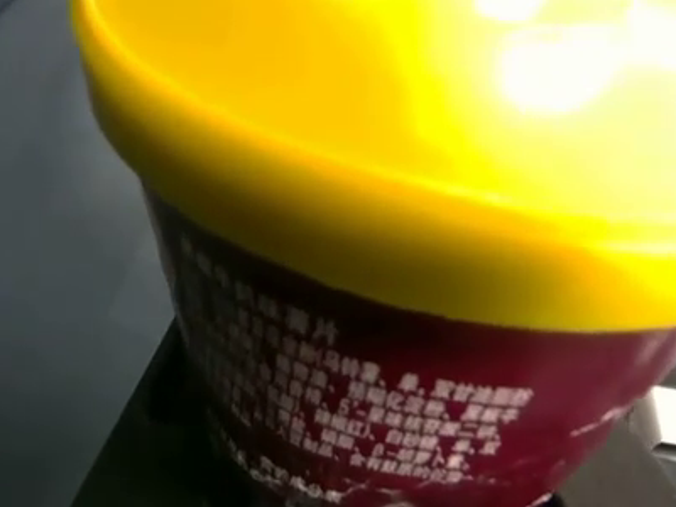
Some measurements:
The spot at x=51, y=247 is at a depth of 26.0 centimetres.
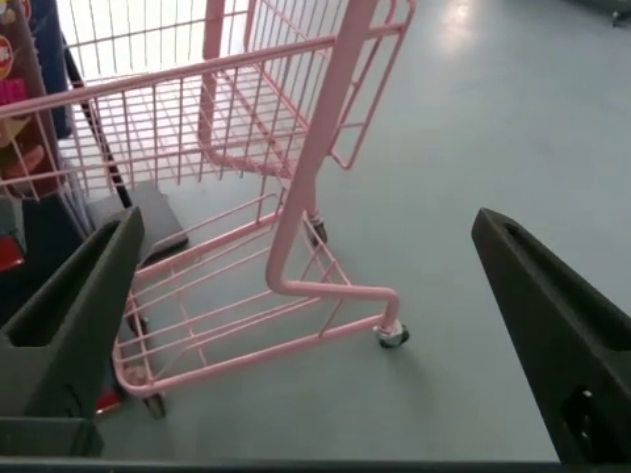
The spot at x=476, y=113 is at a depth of 167.7 centimetres.
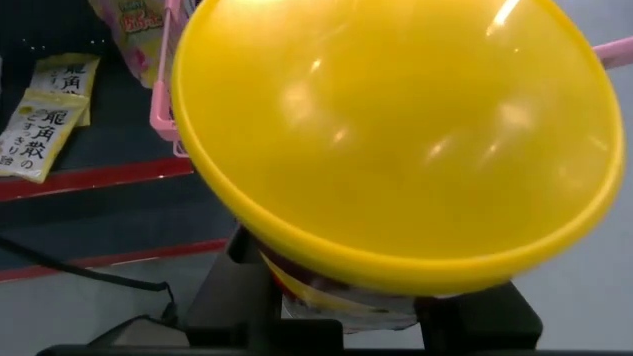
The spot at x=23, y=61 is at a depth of 72.0 centimetres.
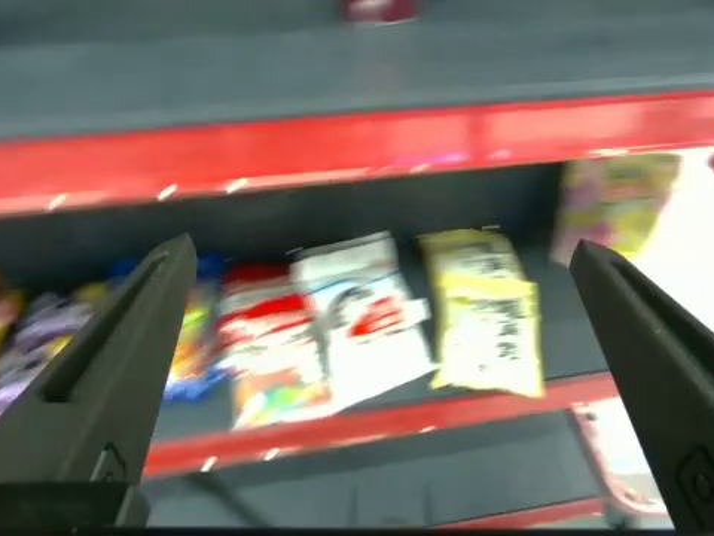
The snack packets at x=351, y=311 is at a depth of 64.8 centimetres.
